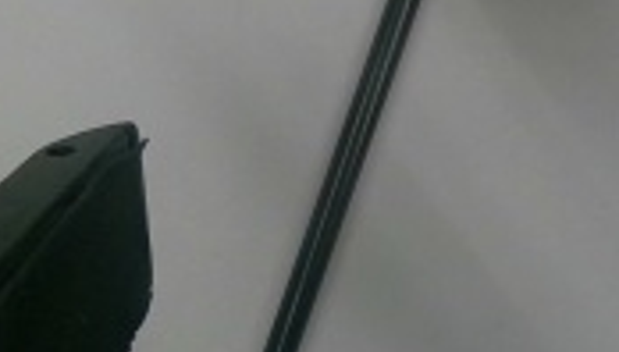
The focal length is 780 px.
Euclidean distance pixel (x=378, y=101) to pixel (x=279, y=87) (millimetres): 24
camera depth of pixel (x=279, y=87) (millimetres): 184
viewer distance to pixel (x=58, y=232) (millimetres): 75
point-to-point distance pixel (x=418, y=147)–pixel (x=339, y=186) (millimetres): 21
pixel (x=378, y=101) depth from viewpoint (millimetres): 184
